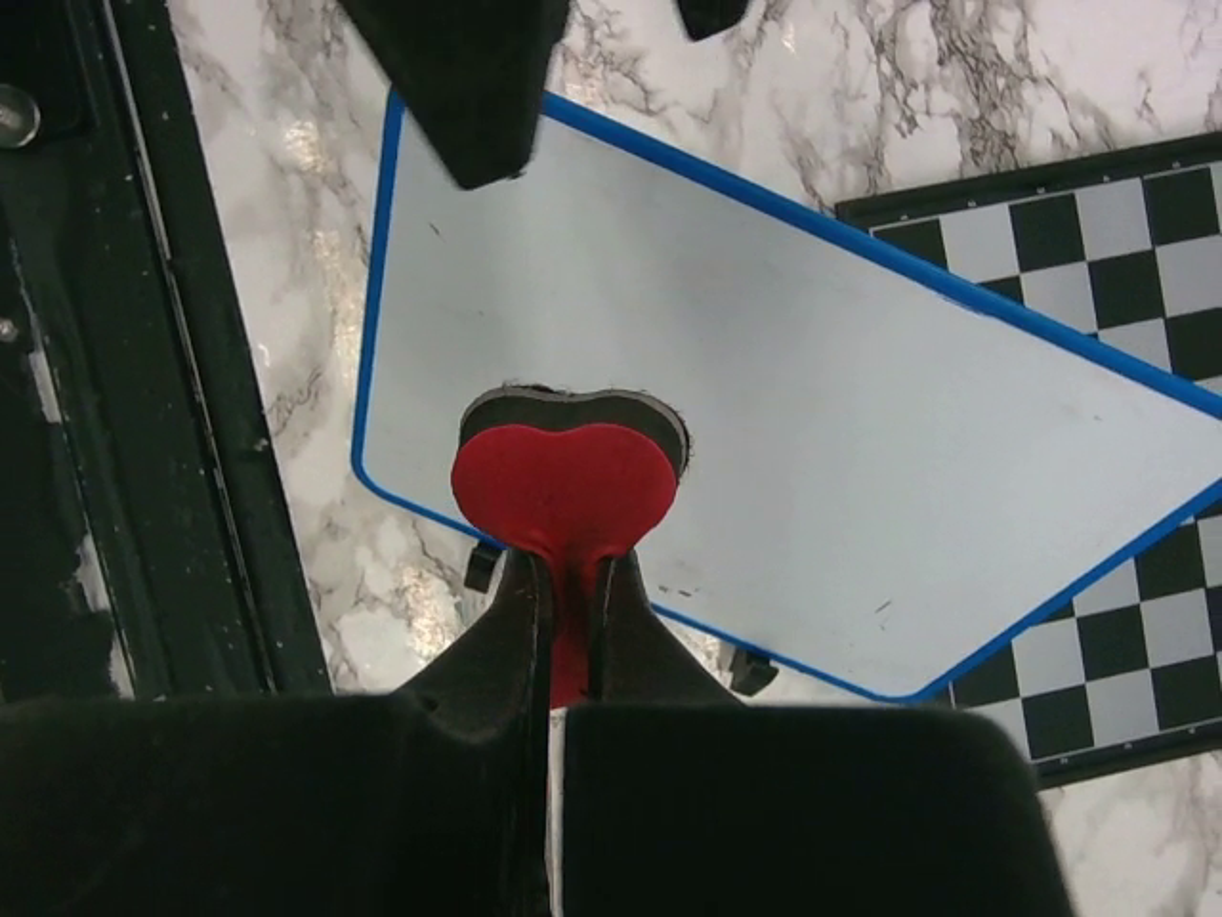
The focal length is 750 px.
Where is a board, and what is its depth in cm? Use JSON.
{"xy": [1104, 243], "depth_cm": 37.2}
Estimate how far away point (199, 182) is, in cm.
37.1
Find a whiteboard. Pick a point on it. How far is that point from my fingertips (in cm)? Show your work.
Where the fingertips would meet: at (585, 561), depth ≈ 14.9 cm
Whiteboard: at (927, 463), depth ≈ 26.6 cm
Ahead = object depth − fingertip depth = 26.6 − 14.9 = 11.7 cm
Right of the fingertips ≈ 11.7 cm
Down from the fingertips ≈ -1.9 cm
Straight-line distance = √(ahead² + right² + down²) = √(11.7² + 11.7² + (-1.9)²) = 16.7 cm
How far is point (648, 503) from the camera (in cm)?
12.0
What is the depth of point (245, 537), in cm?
38.5
